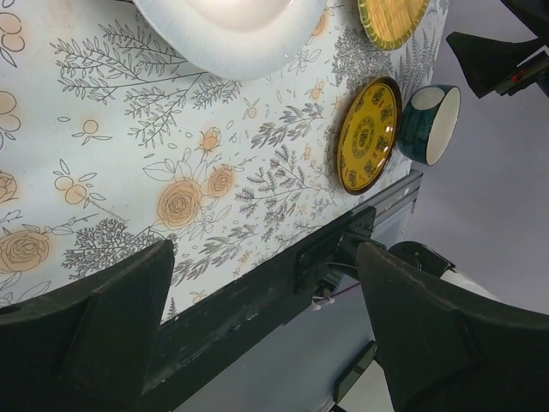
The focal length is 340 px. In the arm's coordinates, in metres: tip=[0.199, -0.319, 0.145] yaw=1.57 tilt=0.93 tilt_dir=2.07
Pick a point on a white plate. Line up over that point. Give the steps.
White plate: at (235, 39)
Where the gripper would land: (123, 178)
Gap right in the picture ≈ 0.072 m
Gap up in the picture ≈ 0.082 m
Picture right, in the arm's axes = (cos(yaw), sin(yaw)) = (cos(1.57), sin(1.57)) = (0.001, 1.000)
Picture up, in the arm's axes = (-sin(yaw), cos(yaw)) = (-1.000, 0.001)
Move = gap right * picture right + gap up * picture up = 0.072 * (0.001, 1.000) + 0.082 * (-1.000, 0.001) = (-0.082, 0.072) m
Target = tip + move = (0.199, -0.319) + (-0.082, 0.072) = (0.117, -0.247) m
Distance to move = sqrt((-0.082)^2 + 0.072^2) = 0.109 m
Lined up to begin with (within 0.02 m)? 0.109 >= 0.02, so no
